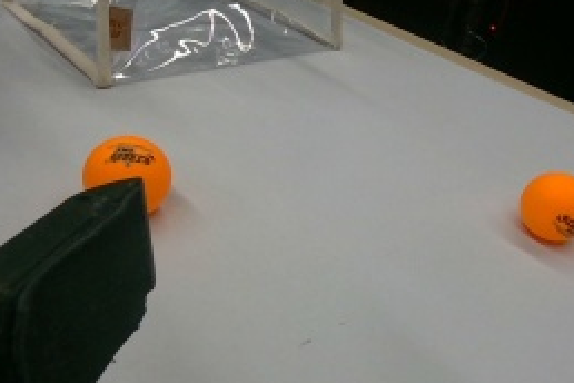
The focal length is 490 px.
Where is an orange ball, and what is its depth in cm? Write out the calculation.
Position in the image: (127, 156)
Opposite edges: (89, 153), (170, 184)
Apparent span = √((170 - 89)² + (184 - 153)²) = 87 px
True span ≈ 3.8 cm
Distance from the camera = focal length · true span / apparent span = 490 · 3.8 / 87 = 21.4 cm
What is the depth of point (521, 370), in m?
0.206
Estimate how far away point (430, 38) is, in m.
1.773
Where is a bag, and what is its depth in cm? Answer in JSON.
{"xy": [208, 10], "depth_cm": 54.4}
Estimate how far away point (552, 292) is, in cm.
24.9
